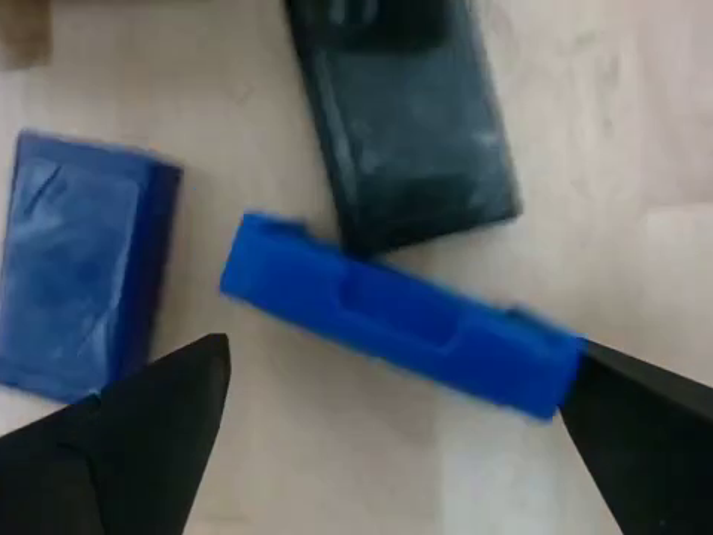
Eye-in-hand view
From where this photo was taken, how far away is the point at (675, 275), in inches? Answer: 4.3 inches from the camera.
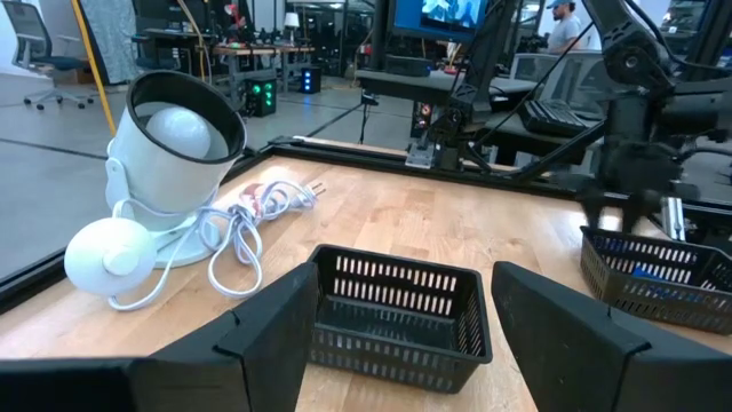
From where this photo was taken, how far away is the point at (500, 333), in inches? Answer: 13.9 inches from the camera.
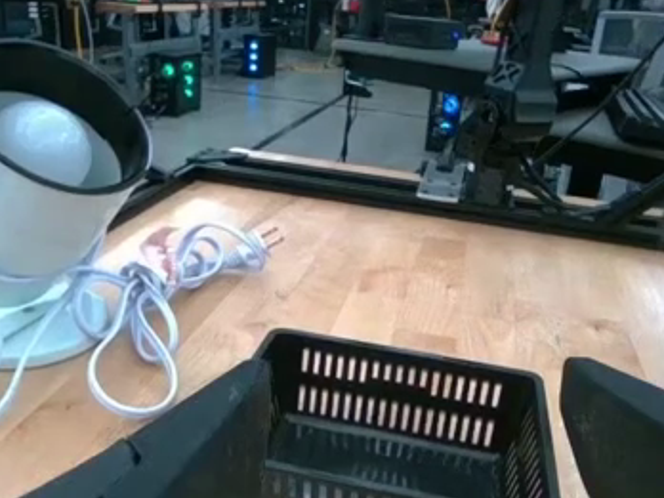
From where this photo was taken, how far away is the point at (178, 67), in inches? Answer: 155.4 inches from the camera.
